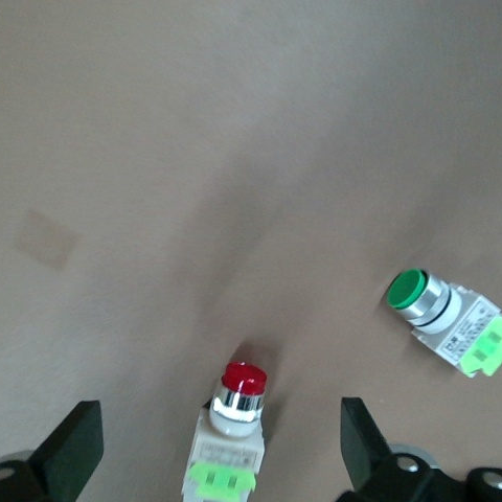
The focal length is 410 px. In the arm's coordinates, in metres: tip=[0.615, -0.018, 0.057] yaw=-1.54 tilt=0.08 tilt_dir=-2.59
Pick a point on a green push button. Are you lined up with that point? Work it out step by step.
Green push button: at (446, 319)
Spot straight below the gripper: (226, 347)
Error right in the picture ~ 0.114 m
Error up in the picture ~ 0.020 m
Picture right, in the arm's axes = (cos(yaw), sin(yaw)) = (cos(-1.54), sin(-1.54)) = (0.031, -1.000)
Picture up, in the arm's axes = (-sin(yaw), cos(yaw)) = (1.000, 0.031)
Move = error right * picture right + error up * picture up = 0.114 * (0.031, -1.000) + 0.020 * (1.000, 0.031) = (0.024, -0.113) m
New position = tip + move = (0.615, -0.018) + (0.024, -0.113) = (0.639, -0.131) m
Length of the move = sqrt(0.024**2 + (-0.113)**2) = 0.116 m
Lined up (within 0.02 m)? 0.116 >= 0.02, so no
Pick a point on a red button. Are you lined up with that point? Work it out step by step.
Red button: at (241, 413)
Spot straight below the gripper: (226, 347)
Error right in the picture ~ 0.007 m
Error up in the picture ~ -0.026 m
Picture right, in the arm's axes = (cos(yaw), sin(yaw)) = (cos(-1.54), sin(-1.54)) = (0.031, -1.000)
Picture up, in the arm's axes = (-sin(yaw), cos(yaw)) = (1.000, 0.031)
Move = error right * picture right + error up * picture up = 0.007 * (0.031, -1.000) + (-0.026) * (1.000, 0.031) = (-0.026, -0.008) m
New position = tip + move = (0.615, -0.018) + (-0.026, -0.008) = (0.589, -0.026) m
Length of the move = sqrt((-0.026)**2 + (-0.008)**2) = 0.027 m
Lined up (within 0.02 m)? 0.027 >= 0.02, so no
